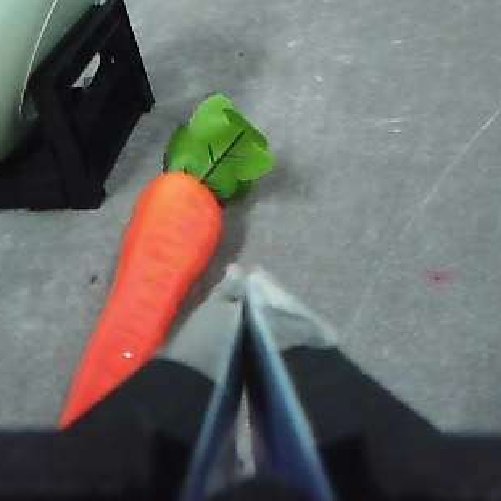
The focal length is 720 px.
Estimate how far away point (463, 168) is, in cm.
36.5
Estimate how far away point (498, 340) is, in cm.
27.2
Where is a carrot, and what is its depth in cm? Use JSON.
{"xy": [218, 153], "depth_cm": 35.1}
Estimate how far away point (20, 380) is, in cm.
30.3
